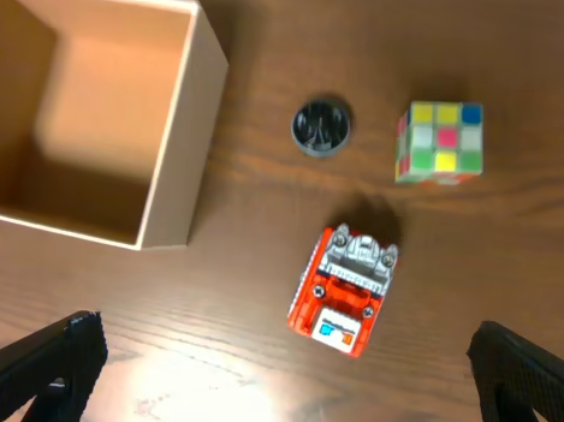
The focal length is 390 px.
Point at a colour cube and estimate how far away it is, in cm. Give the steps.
Pixel: (440, 125)
Edges: (397, 141), (481, 143)
Size in the image = sqrt((481 - 397)**2 + (143 - 141)**2) = 84 px
Actual size ~ 6.6 cm
Distance = focal length * actual size / size in the image = 390 * 6.6 / 84 = 30.6 cm
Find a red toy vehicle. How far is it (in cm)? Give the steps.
Pixel: (350, 271)
Edges: (321, 341), (365, 236)
Size in the image = sqrt((365 - 321)**2 + (341 - 236)**2) = 114 px
Actual size ~ 8.4 cm
Distance = focal length * actual size / size in the image = 390 * 8.4 / 114 = 28.7 cm
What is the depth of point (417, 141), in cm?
30.6
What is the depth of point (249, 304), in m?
0.36
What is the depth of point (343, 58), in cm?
37.5
